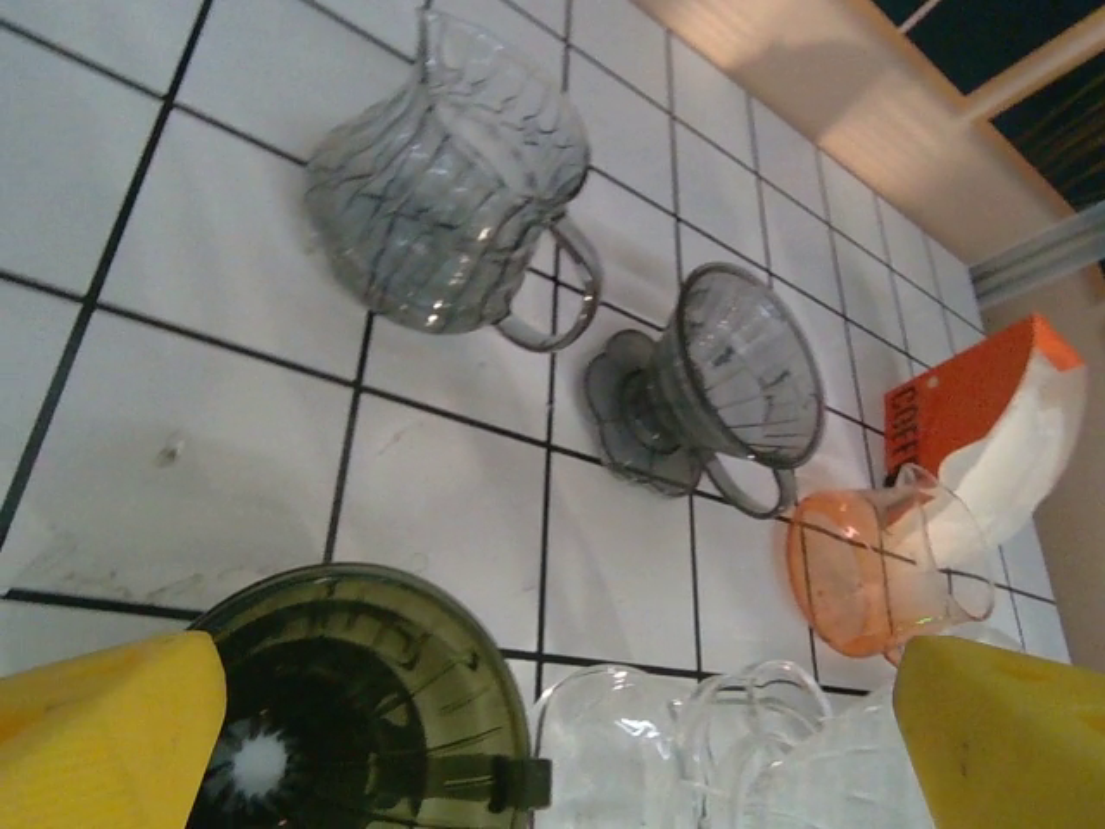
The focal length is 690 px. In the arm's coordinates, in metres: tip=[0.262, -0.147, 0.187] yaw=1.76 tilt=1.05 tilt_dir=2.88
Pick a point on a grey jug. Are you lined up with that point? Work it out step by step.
Grey jug: at (451, 190)
Where the gripper would land, going straight down: (249, 702)
Error right in the image ≈ 0.025 m
Error up in the image ≈ 0.172 m
Image right, in the arm's axes = (cos(yaw), sin(yaw)) = (cos(1.76), sin(1.76)) = (-0.188, 0.982)
Image up, in the arm's axes = (-sin(yaw), cos(yaw)) = (-0.982, -0.188)
Move = error right × image right + error up × image up = 0.025 × (-0.188, 0.982) + 0.172 × (-0.982, -0.188) = (-0.174, -0.008) m
Target = tip + move = (0.262, -0.147) + (-0.174, -0.008) = (0.088, -0.155) m
Distance to move = √((-0.174)² + (-0.008)²) = 0.174 m
Lined up (within 0.02 m)? 0.174 ≥ 0.02, so no
